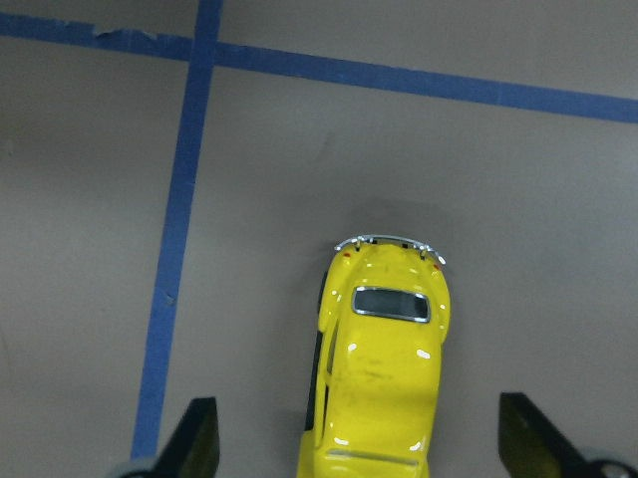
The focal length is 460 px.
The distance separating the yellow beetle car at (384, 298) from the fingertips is 4.0cm.
